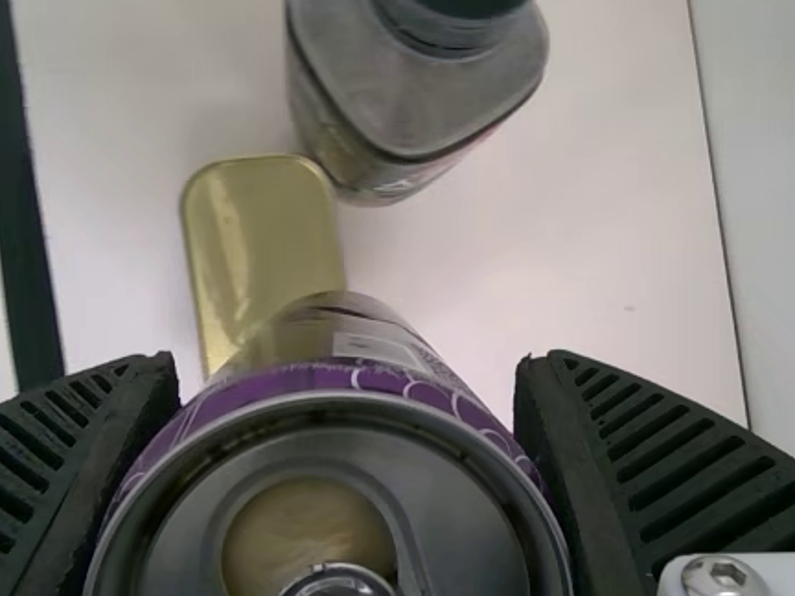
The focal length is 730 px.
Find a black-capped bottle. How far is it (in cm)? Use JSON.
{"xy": [416, 32], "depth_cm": 16.4}
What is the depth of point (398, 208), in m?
0.318
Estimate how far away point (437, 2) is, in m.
0.154
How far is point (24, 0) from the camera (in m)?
0.293
